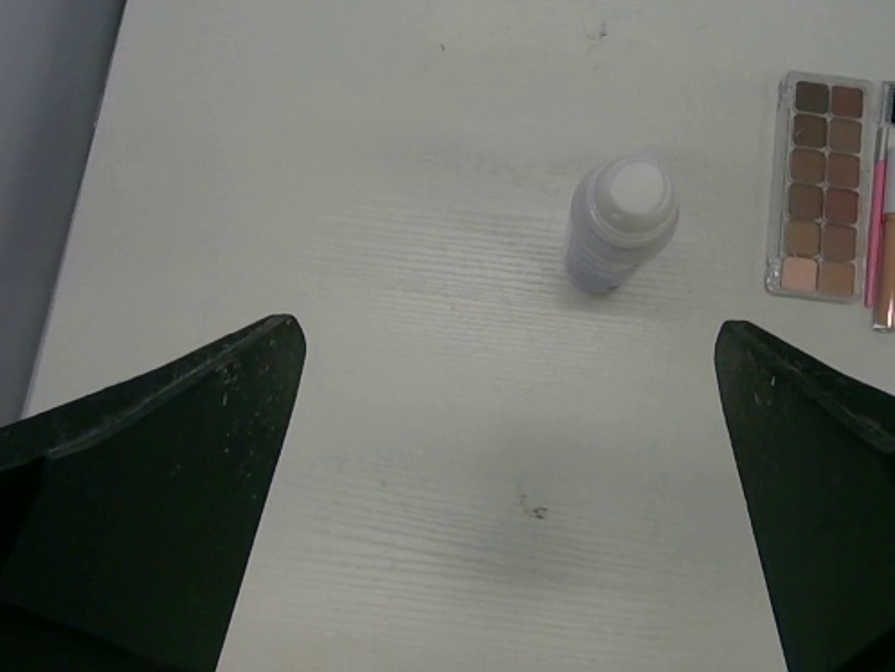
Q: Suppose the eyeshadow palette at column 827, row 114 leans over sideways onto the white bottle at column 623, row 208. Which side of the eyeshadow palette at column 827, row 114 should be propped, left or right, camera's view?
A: Left
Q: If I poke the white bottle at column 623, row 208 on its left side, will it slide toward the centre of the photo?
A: No
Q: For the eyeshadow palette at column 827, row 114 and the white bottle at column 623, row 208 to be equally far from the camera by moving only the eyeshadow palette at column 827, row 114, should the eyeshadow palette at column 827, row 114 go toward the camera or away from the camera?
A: Toward the camera
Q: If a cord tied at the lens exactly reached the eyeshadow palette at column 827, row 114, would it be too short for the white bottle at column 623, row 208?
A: No
